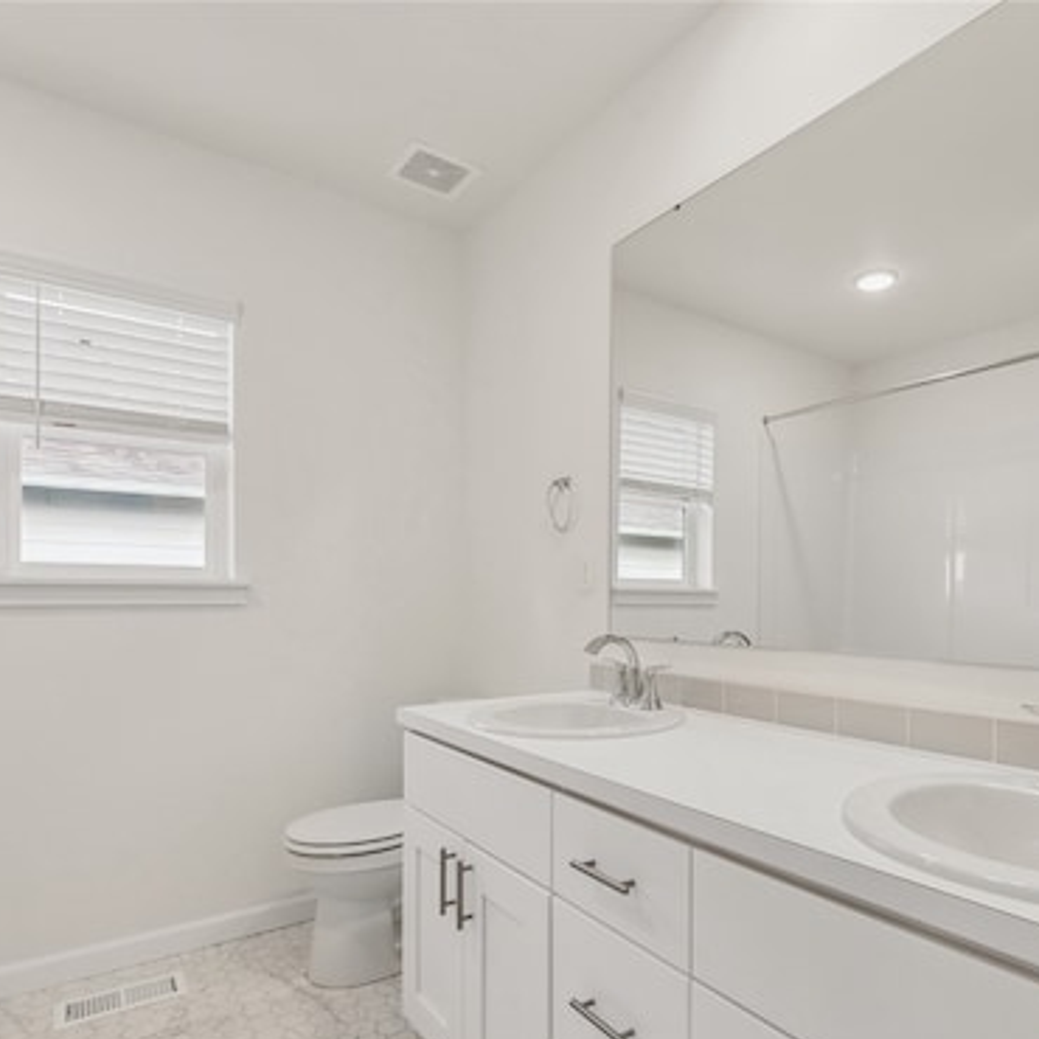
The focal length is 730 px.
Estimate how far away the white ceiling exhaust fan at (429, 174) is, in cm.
235.7
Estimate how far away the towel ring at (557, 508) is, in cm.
222.9
